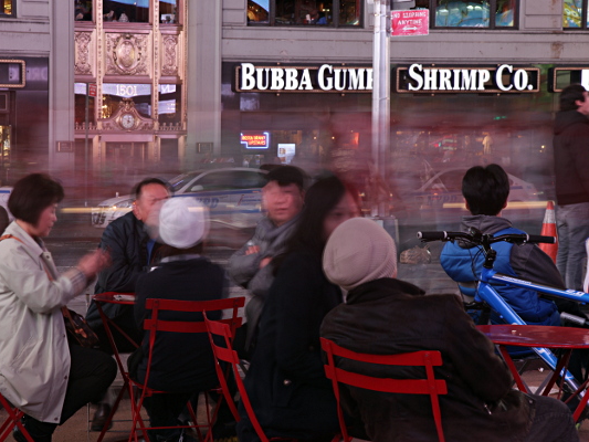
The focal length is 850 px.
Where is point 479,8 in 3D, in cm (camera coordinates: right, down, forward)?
(389, -448, 1792)

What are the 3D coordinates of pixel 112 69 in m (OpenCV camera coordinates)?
(-3.95, -3.29, 18.39)

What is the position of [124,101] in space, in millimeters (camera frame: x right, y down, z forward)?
(-3700, -2607, 18468)

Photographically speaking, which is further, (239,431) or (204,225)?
(204,225)

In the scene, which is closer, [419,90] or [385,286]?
[385,286]

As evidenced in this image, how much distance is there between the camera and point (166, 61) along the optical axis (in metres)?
18.4

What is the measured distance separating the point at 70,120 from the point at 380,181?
8.60 metres

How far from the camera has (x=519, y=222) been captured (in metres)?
12.9

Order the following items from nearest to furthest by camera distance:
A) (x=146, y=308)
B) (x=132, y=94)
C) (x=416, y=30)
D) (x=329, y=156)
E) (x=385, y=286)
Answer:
(x=385, y=286) → (x=146, y=308) → (x=416, y=30) → (x=329, y=156) → (x=132, y=94)

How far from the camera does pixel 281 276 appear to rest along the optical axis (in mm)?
3035

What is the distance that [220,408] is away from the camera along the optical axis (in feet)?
14.4

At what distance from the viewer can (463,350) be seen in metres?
2.55

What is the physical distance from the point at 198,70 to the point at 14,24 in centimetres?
376

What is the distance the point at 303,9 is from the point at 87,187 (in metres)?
5.84

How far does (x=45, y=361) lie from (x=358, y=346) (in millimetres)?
1571

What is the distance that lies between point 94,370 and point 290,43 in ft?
46.6

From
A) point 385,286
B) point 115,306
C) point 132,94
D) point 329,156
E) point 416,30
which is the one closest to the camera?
point 385,286

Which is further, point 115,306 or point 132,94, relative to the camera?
point 132,94

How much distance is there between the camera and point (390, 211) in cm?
1105

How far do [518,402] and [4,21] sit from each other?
15.7 m

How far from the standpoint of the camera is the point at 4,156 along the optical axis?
16958 mm

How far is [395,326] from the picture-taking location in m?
2.62

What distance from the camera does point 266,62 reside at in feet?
57.0
